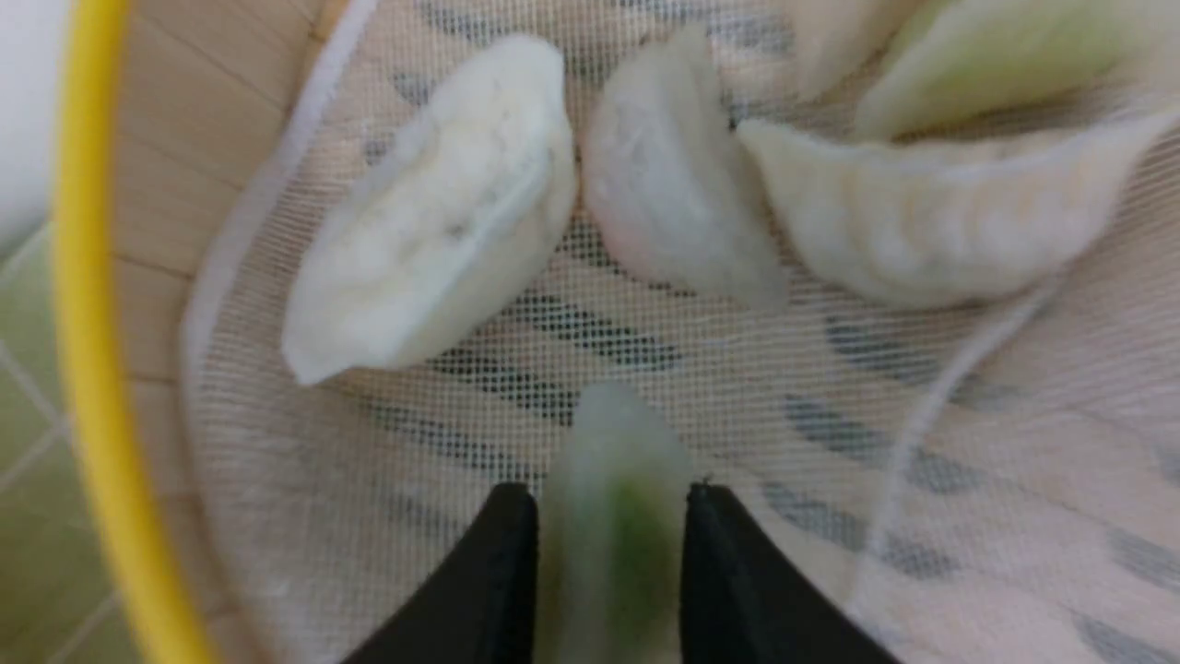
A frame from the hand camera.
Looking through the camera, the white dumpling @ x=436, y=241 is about 126 millimetres away.
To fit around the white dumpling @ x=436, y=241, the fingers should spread 32 millimetres.
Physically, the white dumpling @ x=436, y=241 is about 58 millimetres in length.
